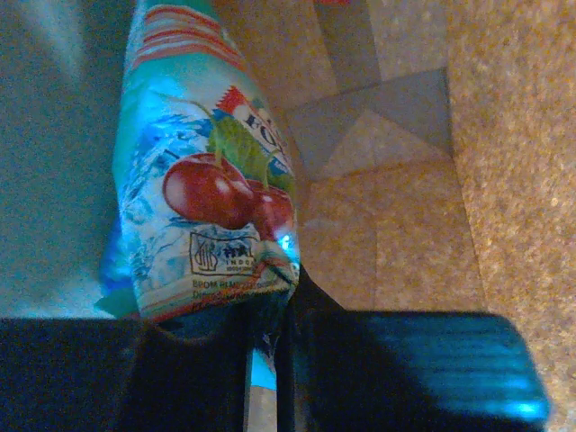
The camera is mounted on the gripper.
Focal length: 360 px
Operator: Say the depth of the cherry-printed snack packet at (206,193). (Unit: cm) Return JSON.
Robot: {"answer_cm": 8.6}
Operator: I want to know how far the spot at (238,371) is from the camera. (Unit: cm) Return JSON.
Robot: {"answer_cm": 8.0}
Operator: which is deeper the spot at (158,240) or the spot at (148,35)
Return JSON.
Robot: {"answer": "spot at (148,35)"}
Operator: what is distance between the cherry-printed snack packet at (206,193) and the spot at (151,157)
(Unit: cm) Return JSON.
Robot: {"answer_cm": 1.8}
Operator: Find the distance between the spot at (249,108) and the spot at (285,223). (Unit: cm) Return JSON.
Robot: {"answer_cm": 3.6}
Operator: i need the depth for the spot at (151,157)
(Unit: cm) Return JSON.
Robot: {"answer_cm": 9.0}
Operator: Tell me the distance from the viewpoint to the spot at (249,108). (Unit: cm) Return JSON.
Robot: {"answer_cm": 10.3}
